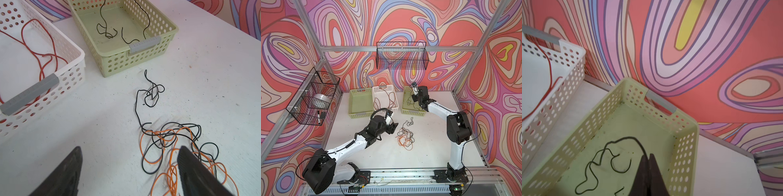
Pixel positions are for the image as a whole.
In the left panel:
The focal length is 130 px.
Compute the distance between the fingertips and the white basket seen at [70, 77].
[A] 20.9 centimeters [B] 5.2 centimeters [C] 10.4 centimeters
A

